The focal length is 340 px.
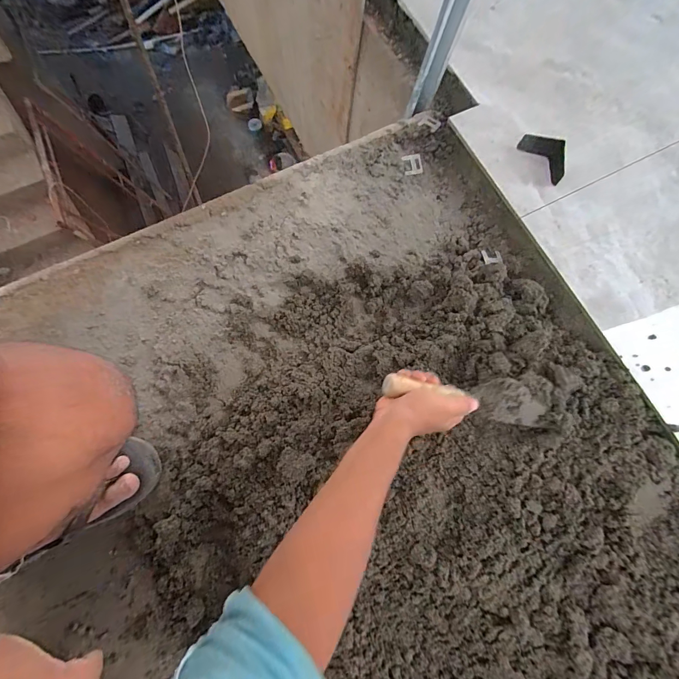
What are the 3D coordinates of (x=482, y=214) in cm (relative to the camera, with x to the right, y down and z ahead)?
(27.2, -23.8, 65.3)

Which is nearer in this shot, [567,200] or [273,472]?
[273,472]

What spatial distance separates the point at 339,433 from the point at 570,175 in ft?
2.033

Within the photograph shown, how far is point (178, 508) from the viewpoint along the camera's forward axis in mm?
494

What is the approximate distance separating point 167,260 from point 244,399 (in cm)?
29.8

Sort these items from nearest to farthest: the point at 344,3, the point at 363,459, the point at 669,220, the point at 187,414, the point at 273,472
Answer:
the point at 363,459
the point at 273,472
the point at 187,414
the point at 669,220
the point at 344,3

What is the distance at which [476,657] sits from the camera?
1.457 ft

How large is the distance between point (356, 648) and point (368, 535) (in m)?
0.239

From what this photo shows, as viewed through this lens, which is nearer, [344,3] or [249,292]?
[249,292]

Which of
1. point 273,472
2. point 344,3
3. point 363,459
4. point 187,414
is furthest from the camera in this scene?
point 344,3

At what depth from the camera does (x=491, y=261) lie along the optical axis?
24.76 inches

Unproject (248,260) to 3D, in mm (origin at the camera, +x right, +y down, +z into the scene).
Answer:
(-165, -144, 621)

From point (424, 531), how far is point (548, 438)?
0.229m

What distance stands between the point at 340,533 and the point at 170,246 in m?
0.563

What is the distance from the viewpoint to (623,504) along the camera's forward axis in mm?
499

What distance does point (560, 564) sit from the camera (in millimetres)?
487

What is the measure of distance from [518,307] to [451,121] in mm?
371

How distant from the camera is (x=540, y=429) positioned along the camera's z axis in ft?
1.684

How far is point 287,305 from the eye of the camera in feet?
1.972

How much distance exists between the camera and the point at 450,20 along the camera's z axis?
538 millimetres

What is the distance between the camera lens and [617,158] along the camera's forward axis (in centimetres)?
64.2

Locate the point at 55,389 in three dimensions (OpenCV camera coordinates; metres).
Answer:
(-0.203, 0.036, 0.244)

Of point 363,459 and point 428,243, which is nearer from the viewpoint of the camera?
point 363,459
